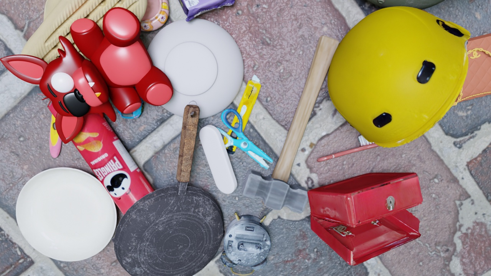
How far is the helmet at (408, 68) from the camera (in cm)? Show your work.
Edge pixels: (327, 74), (466, 74)
Physical size parallel to the image plane ≈ 21.1 cm
Size in the image = 466 - 327 = 139 px
Focal length ≈ 350 px
Depth = focal length · physical size / size in the image = 350 · 21.1 / 139 = 53.1 cm
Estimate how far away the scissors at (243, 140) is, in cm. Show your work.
Edge pixels: (224, 109), (267, 169)
Physical size parallel to the image plane ≈ 13.1 cm
Size in the image = √((267 - 224)² + (169 - 109)²) = 74 px
Depth = focal length · physical size / size in the image = 350 · 13.1 / 74 = 62.0 cm
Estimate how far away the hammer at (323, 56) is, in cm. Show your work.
Edge pixels: (321, 36), (284, 206)
Physical size parallel to the image plane ≈ 31.8 cm
Size in the image = √((321 - 284)² + (206 - 36)²) = 174 px
Depth = focal length · physical size / size in the image = 350 · 31.8 / 174 = 64.0 cm
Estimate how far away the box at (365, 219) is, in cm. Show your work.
Edge pixels: (310, 221), (419, 221)
Physical size parallel to the image plane ≈ 18.8 cm
Size in the image = 419 - 310 = 109 px
Depth = focal length · physical size / size in the image = 350 · 18.8 / 109 = 60.4 cm
